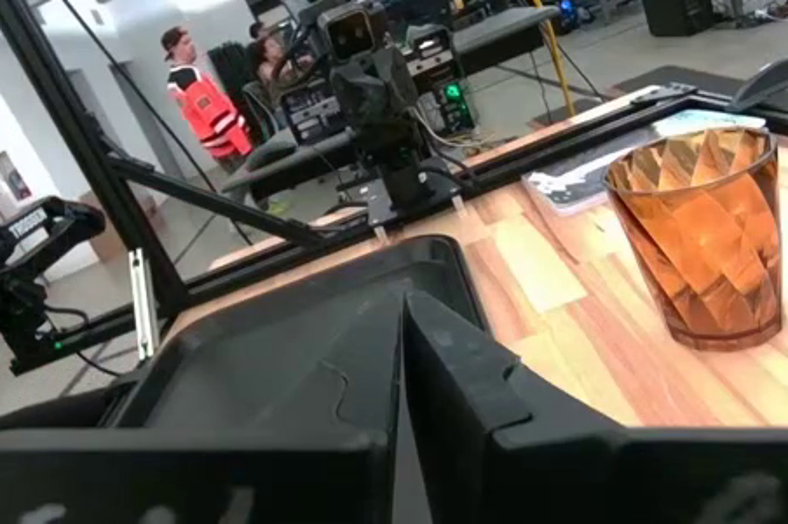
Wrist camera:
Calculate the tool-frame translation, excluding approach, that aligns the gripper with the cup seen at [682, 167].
right: 19.9 cm; down: 4.2 cm
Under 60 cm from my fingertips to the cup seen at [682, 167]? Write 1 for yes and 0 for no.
1
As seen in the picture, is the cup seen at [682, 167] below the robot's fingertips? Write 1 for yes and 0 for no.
0
